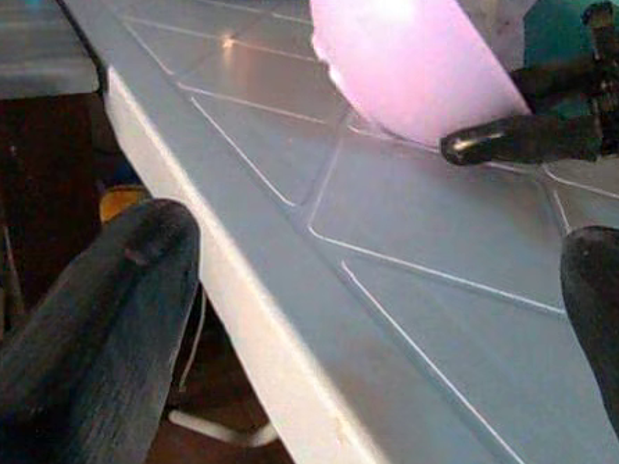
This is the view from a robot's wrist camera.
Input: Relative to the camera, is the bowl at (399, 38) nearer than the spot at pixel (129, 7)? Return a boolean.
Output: True
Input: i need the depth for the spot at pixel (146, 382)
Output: Looking through the camera, the spot at pixel (146, 382) is about 3 inches away.
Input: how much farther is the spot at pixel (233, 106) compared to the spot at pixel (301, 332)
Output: In this image, the spot at pixel (233, 106) is behind the spot at pixel (301, 332) by roughly 5 inches.
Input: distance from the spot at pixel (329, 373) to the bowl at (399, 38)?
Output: From the spot at pixel (329, 373) to the bowl at (399, 38) it is 5 inches.
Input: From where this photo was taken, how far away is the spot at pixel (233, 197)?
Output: The distance from the camera to the spot at pixel (233, 197) is 9 inches.
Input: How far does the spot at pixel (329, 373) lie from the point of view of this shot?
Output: The distance between the lens and the spot at pixel (329, 373) is 6 inches.
